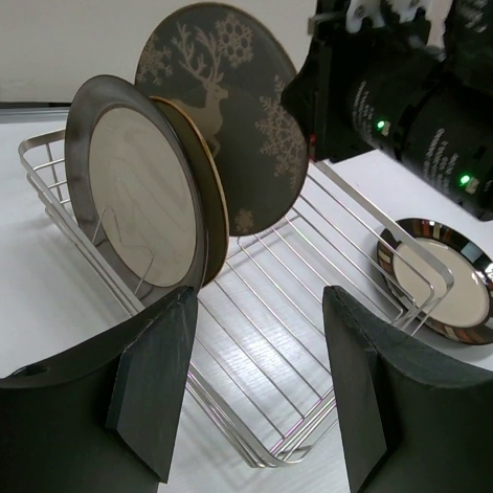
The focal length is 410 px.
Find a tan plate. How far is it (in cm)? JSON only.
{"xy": [214, 204], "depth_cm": 33.4}
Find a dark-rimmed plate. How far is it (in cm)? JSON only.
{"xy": [132, 188], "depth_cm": 37.9}
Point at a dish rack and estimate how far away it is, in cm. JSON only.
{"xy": [261, 377], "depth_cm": 43.6}
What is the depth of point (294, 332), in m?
0.483
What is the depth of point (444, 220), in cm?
71.9
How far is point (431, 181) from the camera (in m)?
0.201
